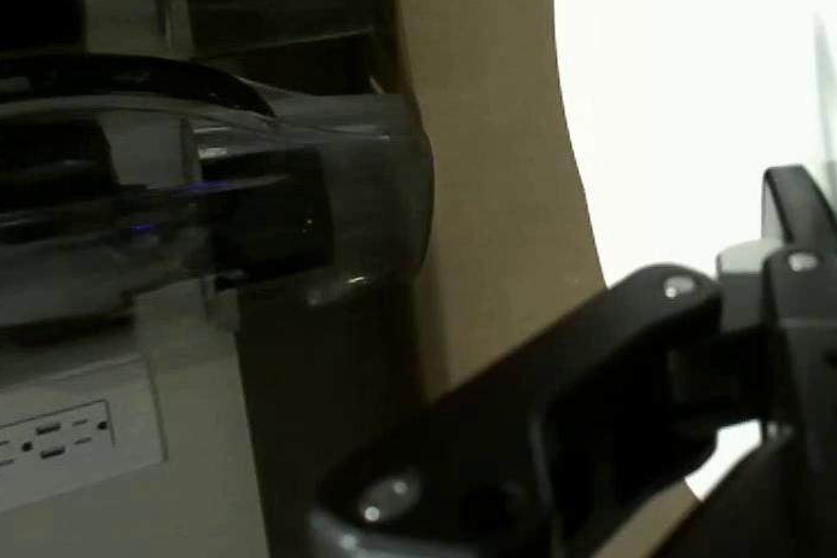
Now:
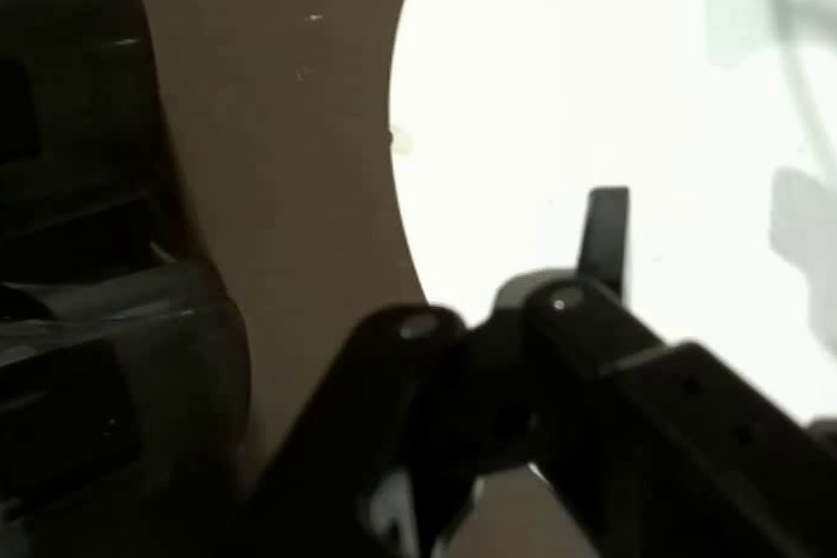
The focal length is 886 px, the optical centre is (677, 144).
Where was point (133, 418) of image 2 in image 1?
[329, 224]
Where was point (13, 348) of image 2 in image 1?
[241, 137]
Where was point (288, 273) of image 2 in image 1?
[474, 113]
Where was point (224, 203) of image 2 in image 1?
[431, 42]
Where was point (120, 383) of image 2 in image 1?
[322, 189]
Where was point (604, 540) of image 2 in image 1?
on the gripper
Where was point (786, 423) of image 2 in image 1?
on the gripper
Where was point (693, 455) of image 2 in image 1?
on the gripper
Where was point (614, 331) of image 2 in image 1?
on the gripper
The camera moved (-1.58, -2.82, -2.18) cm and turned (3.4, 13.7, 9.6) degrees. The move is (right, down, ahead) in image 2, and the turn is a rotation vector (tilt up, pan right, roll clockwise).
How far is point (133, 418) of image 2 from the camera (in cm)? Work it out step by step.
Match in image 1: (329, 224)
Lens distortion: small
Corrected for the turn = (329, 224) rotated by (-3.4, -13.7, -9.6) degrees = (76, 377)
Disparity in x = 76 − 133 = -57 px
Pixels from centre = 76 − 677 = -601 px
Depth = (focal length × move right − pixels from centre × move ahead) ÷ disparity = (886 × (-1.58) − (-601) × (-2.18)) ÷ (-57) = (-1399.88 − 1310.18) ÷ (-57) = -2710.06 ÷ (-57) = 47.5 cm
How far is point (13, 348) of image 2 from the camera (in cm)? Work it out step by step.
Match in image 1: (241, 137)
Lens distortion: small
Corrected for the turn = (241, 137) rotated by (-3.4, -13.7, -9.6) degrees = (-55, 298)
Disparity in x = -55 − 13 = -68 px
Pixels from centre = -55 − 677 = -732 px
Depth = (focal length × move right − pixels from centre × move ahead) ÷ disparity = (886 × (-1.58) − (-732) × (-2.18)) ÷ (-68) = (-1399.88 − 1595.76) ÷ (-68) = -2995.64 ÷ (-68) = 44.1 cm
